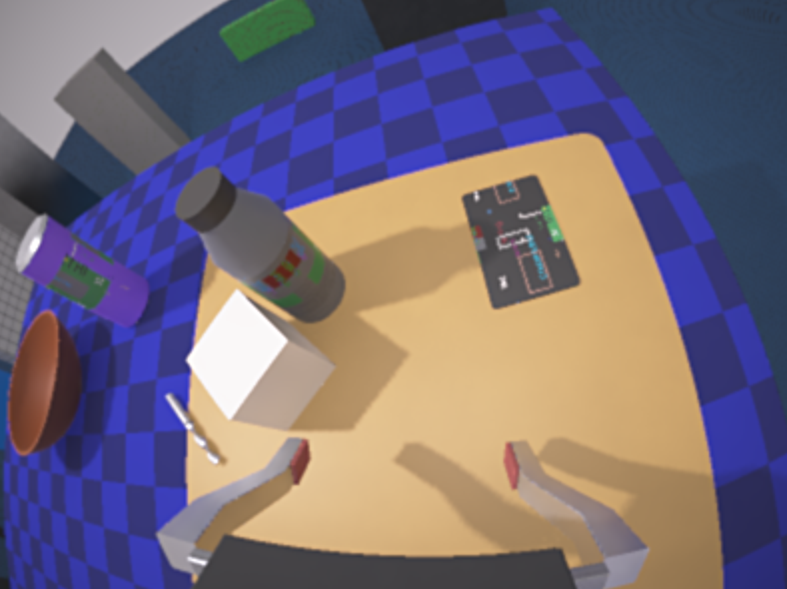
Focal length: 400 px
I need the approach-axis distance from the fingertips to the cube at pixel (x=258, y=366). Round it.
2 centimetres
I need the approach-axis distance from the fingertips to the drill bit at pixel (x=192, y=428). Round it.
6 centimetres
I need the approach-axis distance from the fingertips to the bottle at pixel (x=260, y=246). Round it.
2 centimetres
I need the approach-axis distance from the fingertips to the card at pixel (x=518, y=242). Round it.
8 centimetres
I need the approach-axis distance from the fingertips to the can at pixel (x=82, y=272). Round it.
8 centimetres
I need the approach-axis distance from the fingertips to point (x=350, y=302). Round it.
9 centimetres
